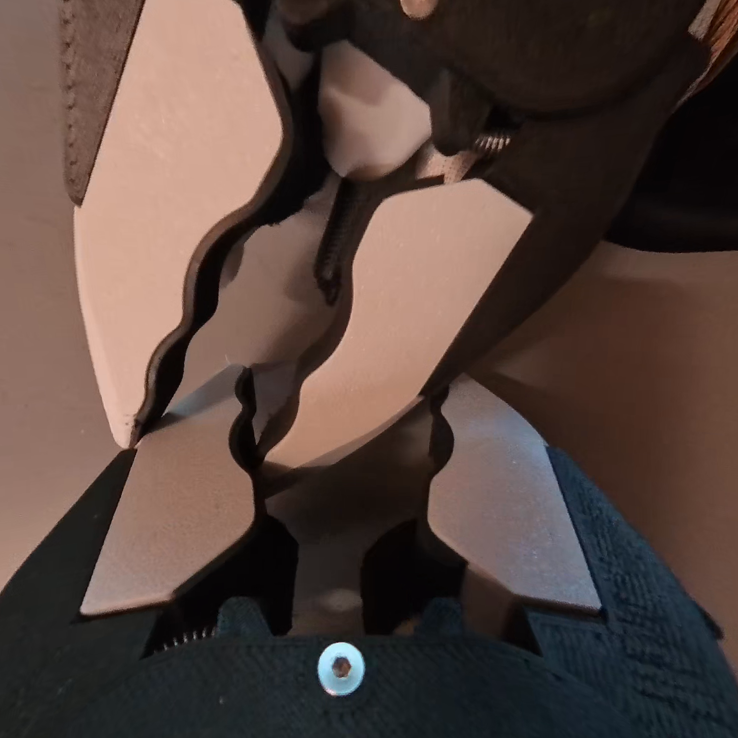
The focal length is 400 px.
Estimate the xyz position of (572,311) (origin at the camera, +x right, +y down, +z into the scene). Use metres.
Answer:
(0.076, -0.020, 0.158)

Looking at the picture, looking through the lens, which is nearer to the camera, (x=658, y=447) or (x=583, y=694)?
(x=583, y=694)

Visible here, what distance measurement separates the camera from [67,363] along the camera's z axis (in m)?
0.141

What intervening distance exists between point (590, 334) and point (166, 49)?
0.495 ft

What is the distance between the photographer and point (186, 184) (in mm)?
69

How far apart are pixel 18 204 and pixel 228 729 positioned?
20.8 centimetres

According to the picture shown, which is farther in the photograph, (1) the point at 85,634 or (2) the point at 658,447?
(2) the point at 658,447

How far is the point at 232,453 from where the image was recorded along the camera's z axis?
0.282ft

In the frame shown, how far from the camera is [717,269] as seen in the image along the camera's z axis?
166 mm

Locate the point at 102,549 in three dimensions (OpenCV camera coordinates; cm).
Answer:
(-4.6, 3.2, 6.3)

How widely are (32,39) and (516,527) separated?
287 millimetres

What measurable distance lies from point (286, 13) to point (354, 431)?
0.241 ft

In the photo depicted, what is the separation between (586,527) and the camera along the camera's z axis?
72mm

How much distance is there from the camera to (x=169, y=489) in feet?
0.248

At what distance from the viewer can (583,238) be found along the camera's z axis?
0.078 m

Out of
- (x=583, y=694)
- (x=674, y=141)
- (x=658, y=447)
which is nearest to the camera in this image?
(x=583, y=694)

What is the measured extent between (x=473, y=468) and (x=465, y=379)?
38 mm

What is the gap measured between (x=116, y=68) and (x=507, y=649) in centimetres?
10.2

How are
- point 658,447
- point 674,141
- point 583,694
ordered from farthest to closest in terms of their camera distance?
1. point 674,141
2. point 658,447
3. point 583,694

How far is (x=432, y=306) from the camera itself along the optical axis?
3.15 inches

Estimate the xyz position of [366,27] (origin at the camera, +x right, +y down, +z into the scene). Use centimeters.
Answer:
(-0.1, -5.6, 7.0)

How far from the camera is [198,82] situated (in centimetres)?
6.5
